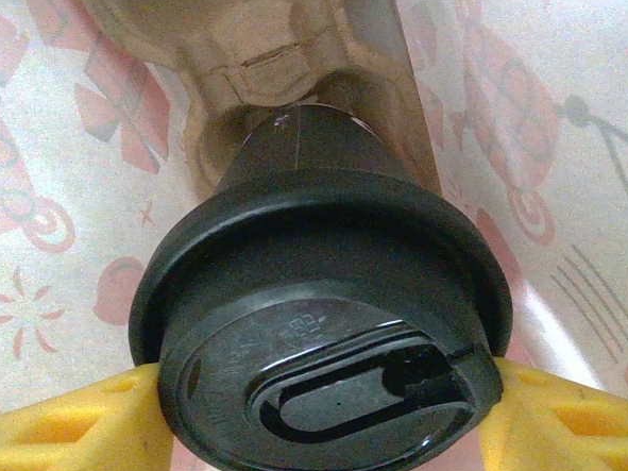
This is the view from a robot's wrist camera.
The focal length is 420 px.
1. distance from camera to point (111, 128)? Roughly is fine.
~152 mm
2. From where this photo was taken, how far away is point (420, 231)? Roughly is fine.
~80 mm
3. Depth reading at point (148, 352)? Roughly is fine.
~92 mm
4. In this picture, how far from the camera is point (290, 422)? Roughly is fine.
~86 mm
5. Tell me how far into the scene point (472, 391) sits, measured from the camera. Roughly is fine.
~78 mm
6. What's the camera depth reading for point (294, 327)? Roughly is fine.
~73 mm
